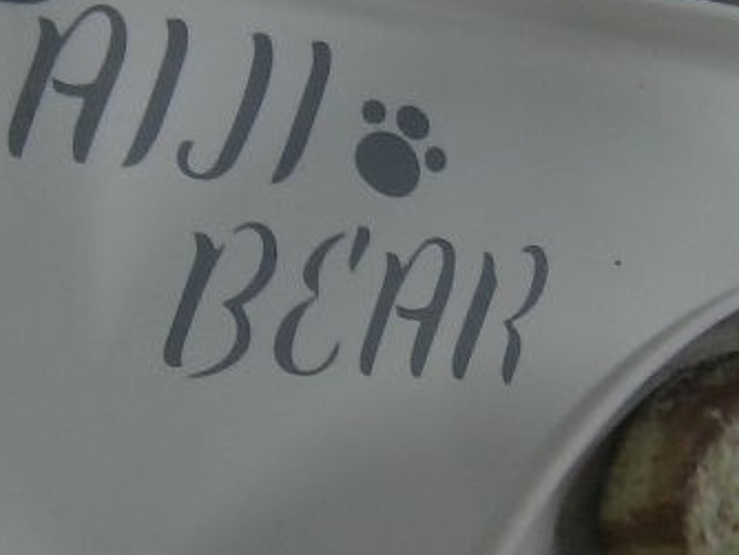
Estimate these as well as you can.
the slices at (x=731, y=533) depth (from camera): 16.1 cm
the surface at (x=476, y=275) depth value: 21.4 cm
the slices at (x=731, y=533) to the surface at (x=549, y=14) dist: 11.3 cm
